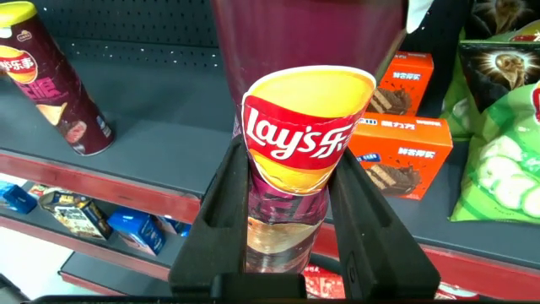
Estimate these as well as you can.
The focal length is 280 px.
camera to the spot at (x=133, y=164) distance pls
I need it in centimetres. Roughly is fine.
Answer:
About 43 centimetres.
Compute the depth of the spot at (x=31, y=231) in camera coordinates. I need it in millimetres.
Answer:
Maybe 850 millimetres.
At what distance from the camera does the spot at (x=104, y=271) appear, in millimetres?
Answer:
Its depth is about 1063 millimetres.
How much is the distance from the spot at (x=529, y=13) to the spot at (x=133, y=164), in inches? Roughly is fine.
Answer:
That's roughly 24 inches.
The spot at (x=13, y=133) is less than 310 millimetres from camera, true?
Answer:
No
